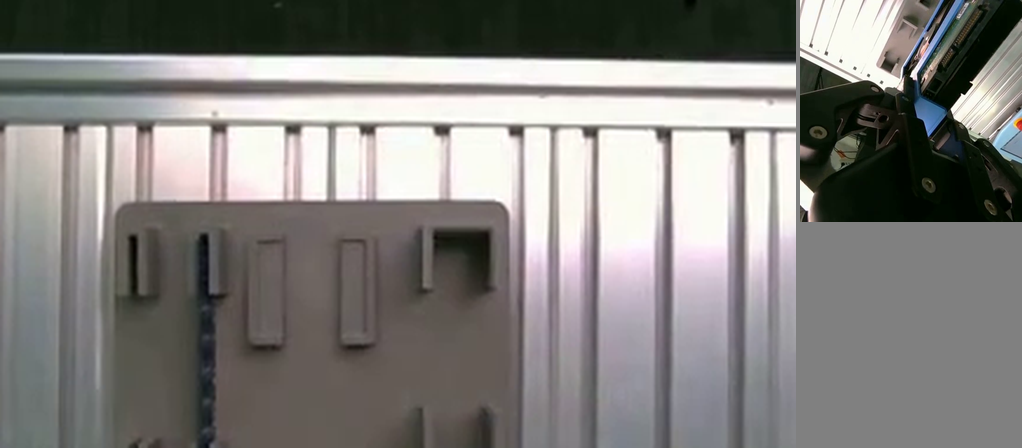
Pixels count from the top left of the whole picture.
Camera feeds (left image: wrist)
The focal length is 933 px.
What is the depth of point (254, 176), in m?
0.492
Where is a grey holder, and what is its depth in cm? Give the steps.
Location: (309, 395)
Edge pixels: (114, 414), (515, 414)
Apparent size = 515 − 114 = 401 px
Physical size ≈ 20.8 cm
Depth = focal length × physical size ÷ apparent size = 933 × 20.8 ÷ 401 = 48.4 cm
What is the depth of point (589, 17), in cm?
127.8
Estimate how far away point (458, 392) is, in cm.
48.2
